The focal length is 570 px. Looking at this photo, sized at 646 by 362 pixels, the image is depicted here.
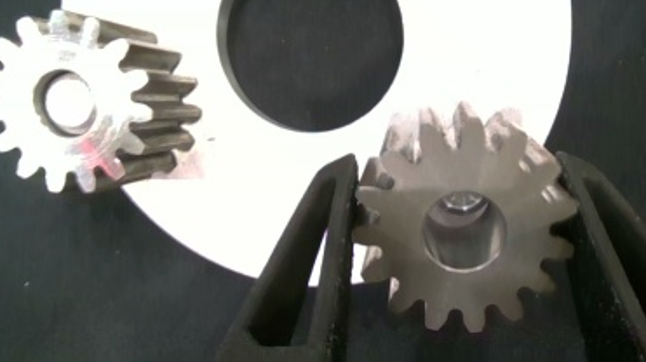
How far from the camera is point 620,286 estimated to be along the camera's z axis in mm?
78

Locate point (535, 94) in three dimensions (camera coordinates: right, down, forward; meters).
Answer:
(0.055, -0.023, 0.142)

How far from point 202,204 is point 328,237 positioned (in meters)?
0.08

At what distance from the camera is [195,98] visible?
0.16 meters

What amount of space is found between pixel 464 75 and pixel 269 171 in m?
0.06

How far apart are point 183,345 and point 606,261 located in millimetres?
138

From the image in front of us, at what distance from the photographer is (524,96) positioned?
0.467ft

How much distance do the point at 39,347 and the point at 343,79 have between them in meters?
0.13

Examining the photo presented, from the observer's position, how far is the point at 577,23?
14.4cm

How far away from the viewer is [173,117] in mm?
148

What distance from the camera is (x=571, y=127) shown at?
0.485 ft

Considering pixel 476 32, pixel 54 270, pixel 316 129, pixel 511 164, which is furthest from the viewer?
pixel 54 270

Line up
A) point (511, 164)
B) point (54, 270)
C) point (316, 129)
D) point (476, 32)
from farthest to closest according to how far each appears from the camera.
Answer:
point (54, 270)
point (316, 129)
point (476, 32)
point (511, 164)

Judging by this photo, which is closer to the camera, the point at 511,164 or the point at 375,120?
the point at 511,164

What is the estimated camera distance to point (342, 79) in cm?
16.0

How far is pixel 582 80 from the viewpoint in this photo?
146 millimetres

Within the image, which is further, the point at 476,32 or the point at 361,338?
the point at 361,338

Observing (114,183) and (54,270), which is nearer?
(114,183)

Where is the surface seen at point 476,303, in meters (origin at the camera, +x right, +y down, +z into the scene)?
(0.029, 0.023, 0.102)

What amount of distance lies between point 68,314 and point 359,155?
10.9cm

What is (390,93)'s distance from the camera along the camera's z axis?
0.15 metres

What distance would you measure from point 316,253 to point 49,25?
8.7 centimetres

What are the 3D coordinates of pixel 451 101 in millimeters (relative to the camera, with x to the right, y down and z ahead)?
(34, -21, 146)
